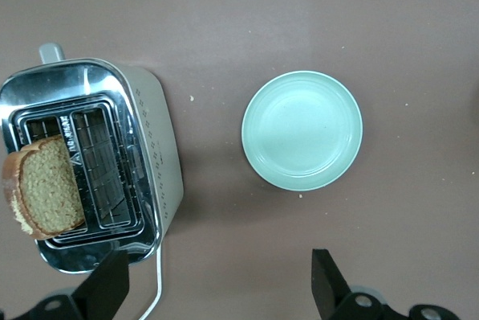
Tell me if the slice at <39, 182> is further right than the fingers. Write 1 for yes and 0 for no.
0

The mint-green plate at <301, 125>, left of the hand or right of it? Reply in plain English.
Right.

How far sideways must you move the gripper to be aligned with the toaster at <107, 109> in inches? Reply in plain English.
Probably 5.4 inches to the left.

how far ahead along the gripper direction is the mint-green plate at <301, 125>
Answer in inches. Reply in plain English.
Approximately 14.5 inches.

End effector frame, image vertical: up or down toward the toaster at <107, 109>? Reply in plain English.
Up, in the camera frame.

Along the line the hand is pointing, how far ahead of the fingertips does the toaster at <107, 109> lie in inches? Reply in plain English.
7.2 inches in the pointing direction.

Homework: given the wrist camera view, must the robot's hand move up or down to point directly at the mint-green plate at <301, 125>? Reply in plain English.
Up, as the camera sees it.

